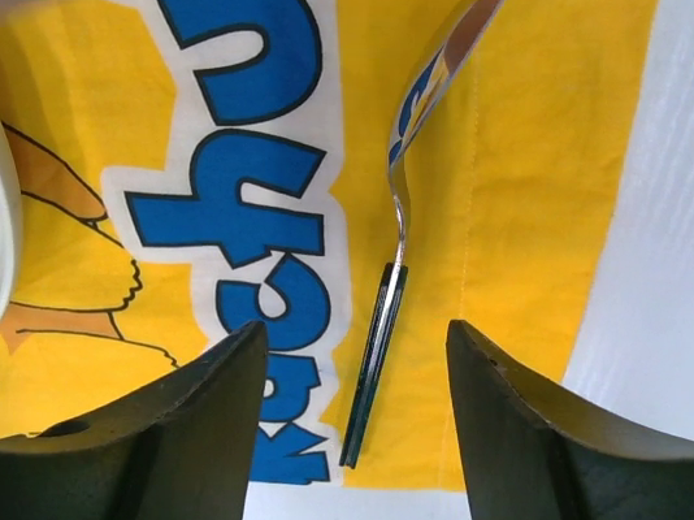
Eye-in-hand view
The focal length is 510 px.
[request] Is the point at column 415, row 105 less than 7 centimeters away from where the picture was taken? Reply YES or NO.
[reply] NO
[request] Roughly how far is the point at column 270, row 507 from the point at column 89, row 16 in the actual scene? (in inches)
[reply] 9 inches
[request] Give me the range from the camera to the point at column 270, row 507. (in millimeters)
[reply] 272 millimeters
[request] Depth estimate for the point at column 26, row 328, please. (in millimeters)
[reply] 215 millimeters
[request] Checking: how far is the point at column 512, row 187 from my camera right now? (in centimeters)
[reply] 16 centimeters
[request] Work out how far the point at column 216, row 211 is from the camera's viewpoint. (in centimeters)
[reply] 18 centimeters
